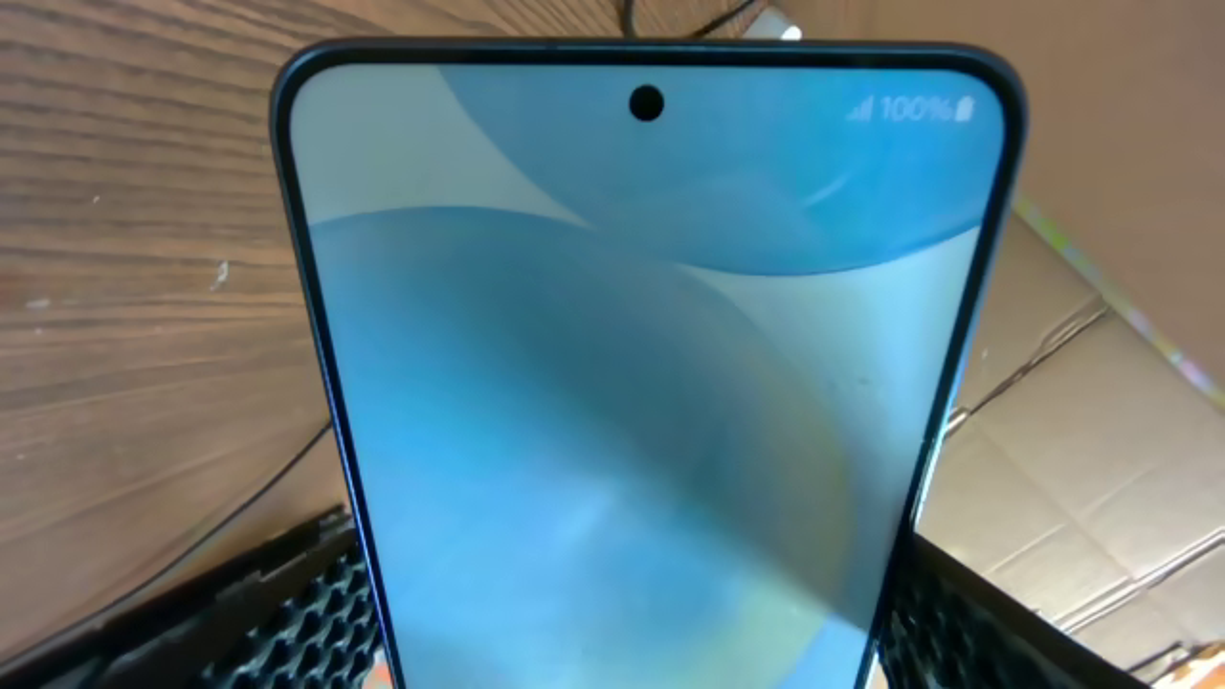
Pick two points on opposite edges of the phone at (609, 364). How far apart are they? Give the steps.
Real size ≈ 6.9 cm
Edge pixels: (322, 364), (957, 364)
Size in the image = 957 - 322 = 635 px
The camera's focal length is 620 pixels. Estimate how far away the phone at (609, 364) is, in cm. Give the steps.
Distance = focal length × real size / size in the image = 620 × 6.9 / 635 = 6.7 cm
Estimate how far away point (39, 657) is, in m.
0.39
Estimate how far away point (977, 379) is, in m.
0.86
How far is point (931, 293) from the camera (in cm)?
6.4
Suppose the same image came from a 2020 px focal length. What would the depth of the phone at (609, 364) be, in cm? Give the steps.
Distance = focal length × real size / size in the image = 2020 × 6.9 / 635 = 21.9 cm
